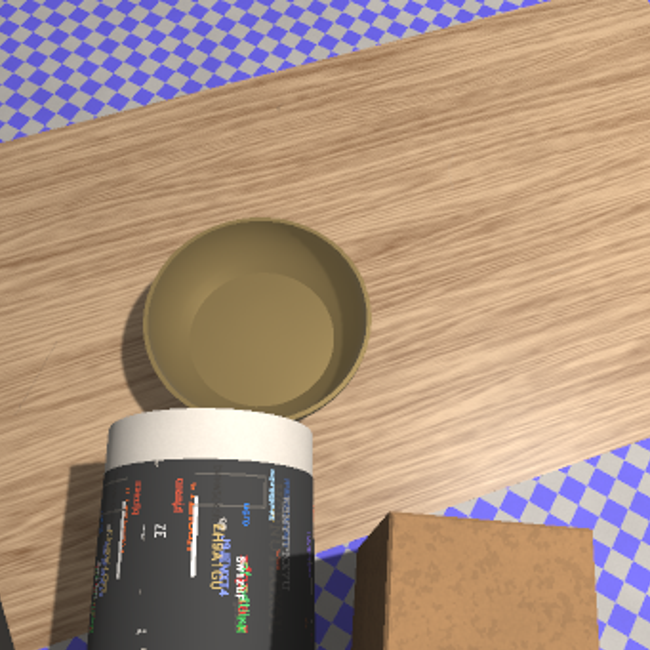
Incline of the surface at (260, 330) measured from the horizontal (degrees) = 0
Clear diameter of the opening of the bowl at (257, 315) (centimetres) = 8.3
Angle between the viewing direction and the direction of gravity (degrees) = 24
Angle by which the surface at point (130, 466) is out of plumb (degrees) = 55
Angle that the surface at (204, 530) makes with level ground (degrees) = 7
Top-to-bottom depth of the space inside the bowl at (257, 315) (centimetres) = 2.2
